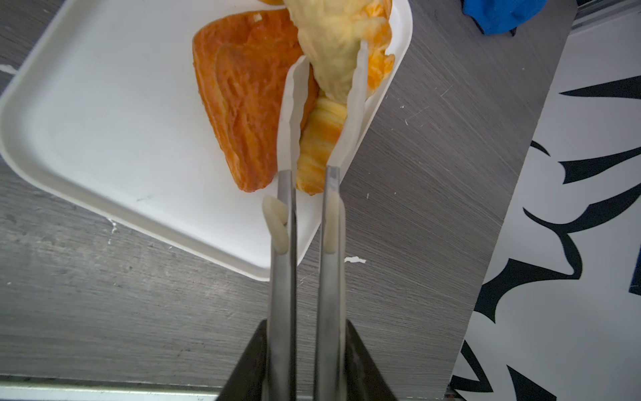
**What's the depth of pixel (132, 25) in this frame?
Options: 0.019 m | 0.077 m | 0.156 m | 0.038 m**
0.156 m

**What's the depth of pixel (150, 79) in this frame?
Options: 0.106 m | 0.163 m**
0.163 m

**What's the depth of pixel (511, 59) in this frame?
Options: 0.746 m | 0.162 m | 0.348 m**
0.348 m

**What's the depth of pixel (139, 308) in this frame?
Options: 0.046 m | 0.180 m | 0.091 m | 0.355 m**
0.180 m

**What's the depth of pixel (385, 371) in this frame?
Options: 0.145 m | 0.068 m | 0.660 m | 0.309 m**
0.309 m

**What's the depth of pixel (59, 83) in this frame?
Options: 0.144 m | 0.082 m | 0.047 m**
0.144 m

